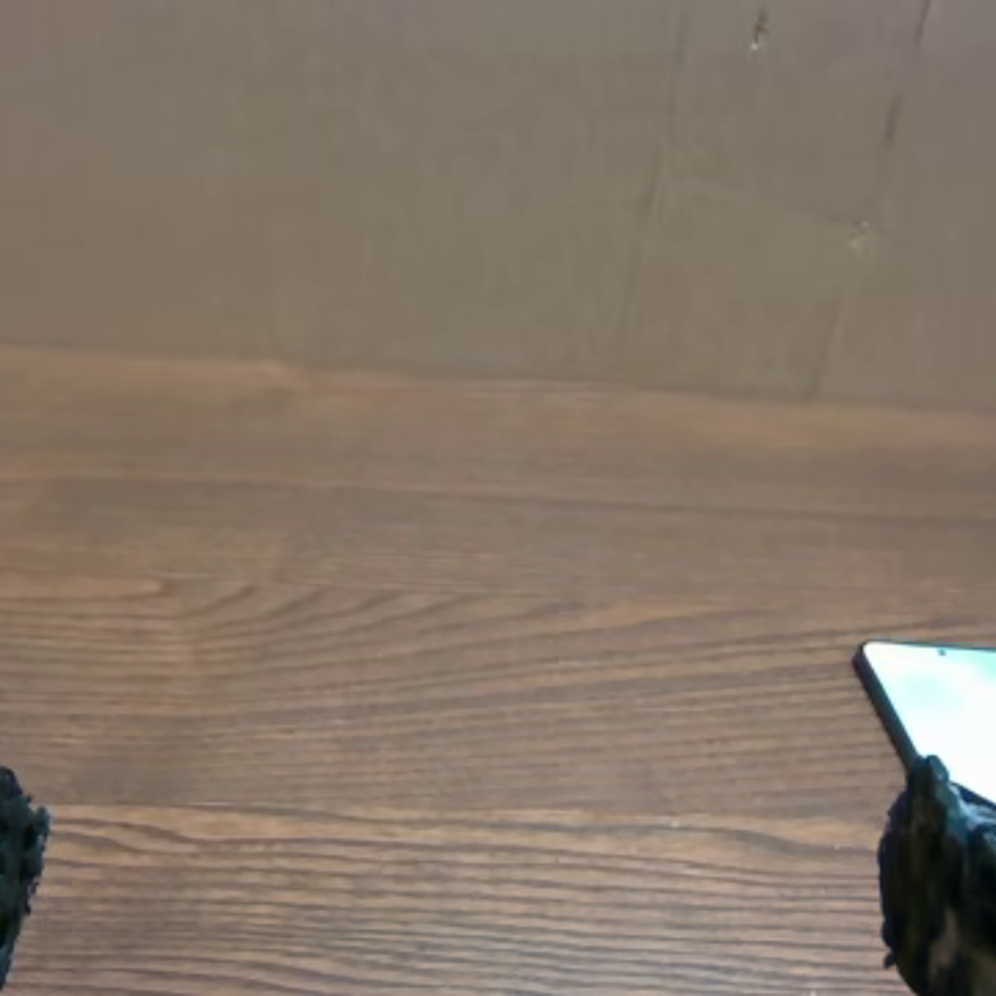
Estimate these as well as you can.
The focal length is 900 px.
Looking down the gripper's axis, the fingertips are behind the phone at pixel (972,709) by 0.216 m.
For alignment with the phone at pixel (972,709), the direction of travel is right.
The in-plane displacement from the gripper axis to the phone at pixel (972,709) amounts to 0.202 m right and 0.162 m down.
